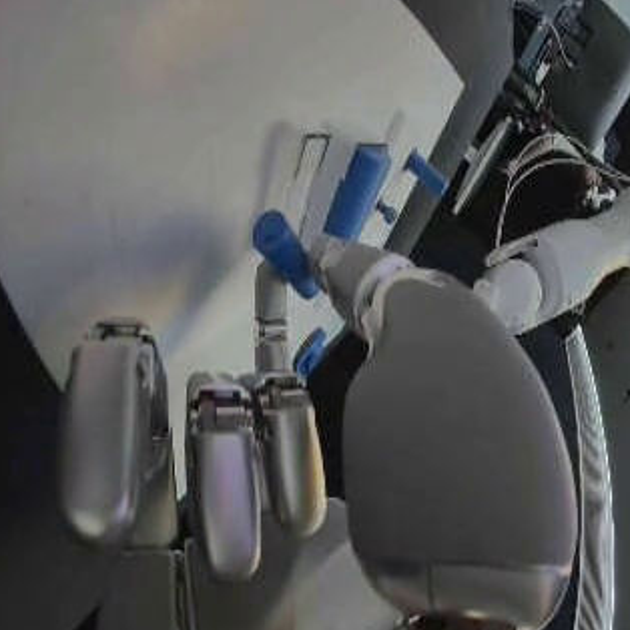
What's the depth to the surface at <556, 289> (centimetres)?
about 29.8 cm
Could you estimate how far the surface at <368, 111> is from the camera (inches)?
about 6.1 in
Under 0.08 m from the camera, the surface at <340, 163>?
no
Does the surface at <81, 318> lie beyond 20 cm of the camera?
no
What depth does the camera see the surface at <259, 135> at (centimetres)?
about 10.7 cm
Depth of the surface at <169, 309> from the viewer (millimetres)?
about 120 mm
